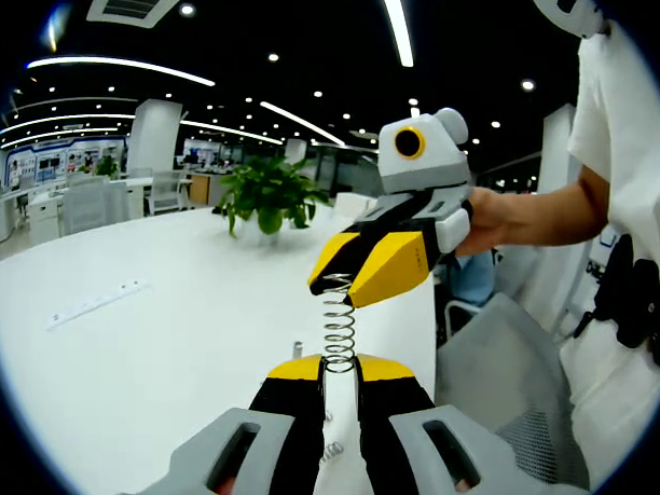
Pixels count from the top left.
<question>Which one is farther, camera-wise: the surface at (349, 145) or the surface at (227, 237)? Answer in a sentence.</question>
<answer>Ranking the surface at (349, 145) and the surface at (227, 237) by depth, the farther comes out as the surface at (349, 145).</answer>
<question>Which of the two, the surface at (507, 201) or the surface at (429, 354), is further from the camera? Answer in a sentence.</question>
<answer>In terms of distance to the camera, between the surface at (507, 201) and the surface at (429, 354) the larger belongs to the surface at (429, 354).</answer>
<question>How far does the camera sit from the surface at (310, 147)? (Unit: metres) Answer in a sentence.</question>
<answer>Along the camera's viewing axis, the surface at (310, 147) is 5.631 m out.</answer>
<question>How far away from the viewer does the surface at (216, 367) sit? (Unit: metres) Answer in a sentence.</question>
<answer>The distance from the camera to the surface at (216, 367) comes out to 0.256 m.</answer>
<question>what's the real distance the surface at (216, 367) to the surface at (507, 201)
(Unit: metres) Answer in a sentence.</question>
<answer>Taking depth into account, the surface at (216, 367) and the surface at (507, 201) are 0.412 m apart.</answer>
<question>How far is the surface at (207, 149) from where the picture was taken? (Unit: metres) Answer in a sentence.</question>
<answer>The photo places the surface at (207, 149) at a depth of 5.381 m.</answer>
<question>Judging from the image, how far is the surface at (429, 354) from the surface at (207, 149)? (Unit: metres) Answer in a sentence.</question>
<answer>A string stretched from the surface at (429, 354) to the surface at (207, 149) would measure 6.892 m.</answer>
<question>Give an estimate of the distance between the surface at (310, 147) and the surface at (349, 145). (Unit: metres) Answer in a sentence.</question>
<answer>The direct distance between the surface at (310, 147) and the surface at (349, 145) works out to 1.071 m.</answer>
